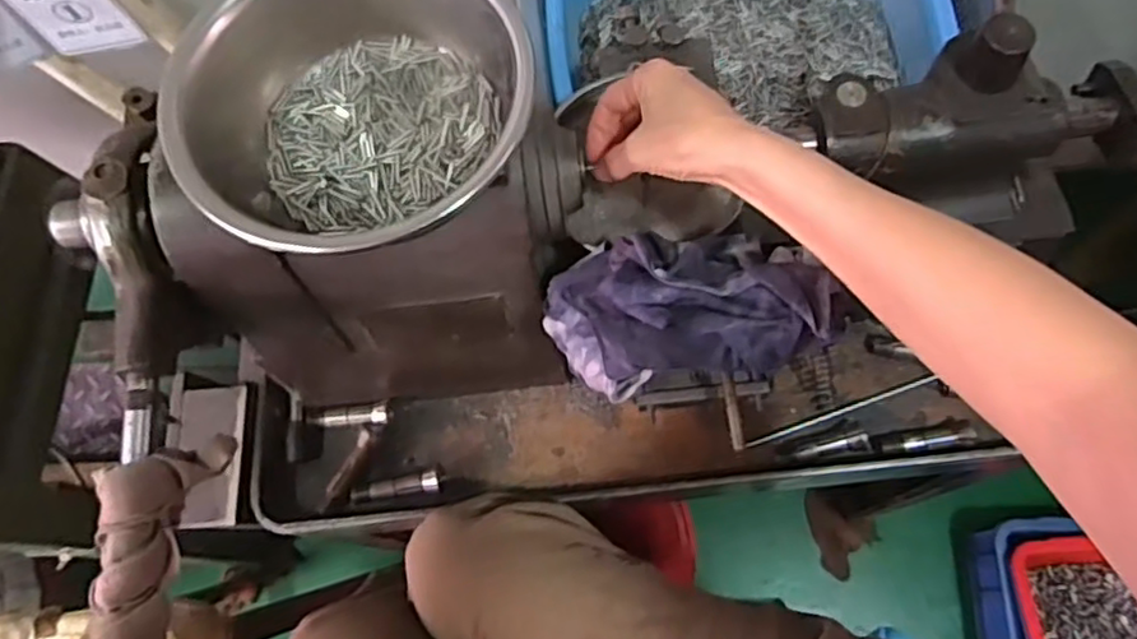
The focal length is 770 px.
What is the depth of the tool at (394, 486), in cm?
64.2
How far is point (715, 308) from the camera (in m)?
0.430
